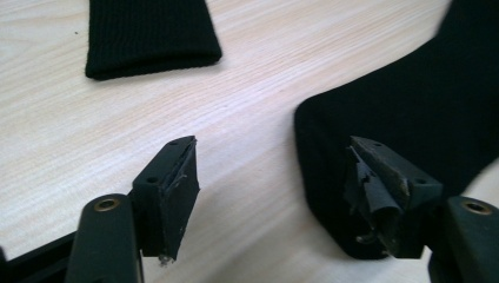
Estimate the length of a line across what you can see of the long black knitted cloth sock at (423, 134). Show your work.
Actual size: about 8.2 cm
Edges: (381, 70), (462, 192)
Size in pixels = sqrt((462 - 381)^2 + (192 - 70)^2) = 146 px
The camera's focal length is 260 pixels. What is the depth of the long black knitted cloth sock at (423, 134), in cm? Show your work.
Distance from the camera = focal length * actual size / size in pixels = 260 * 8.2 / 146 = 14.6 cm
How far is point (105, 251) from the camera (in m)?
0.052
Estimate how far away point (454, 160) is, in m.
0.139
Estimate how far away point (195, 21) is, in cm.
16.0
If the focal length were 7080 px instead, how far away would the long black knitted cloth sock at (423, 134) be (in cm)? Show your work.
Distance from the camera = focal length * actual size / size in pixels = 7080 * 8.2 / 146 = 397.6 cm
